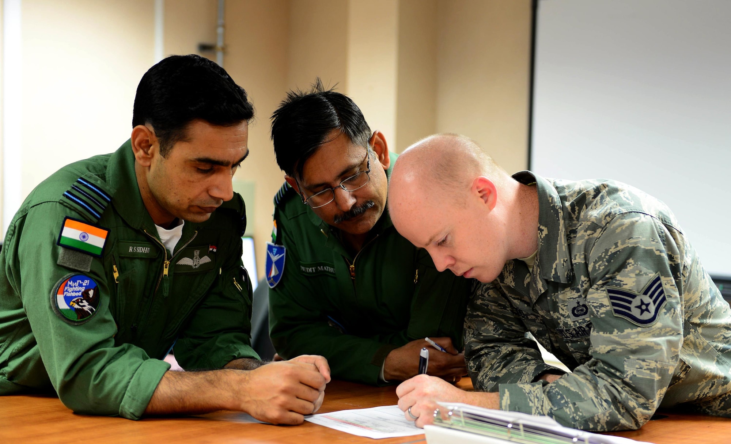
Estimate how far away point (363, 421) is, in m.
1.497
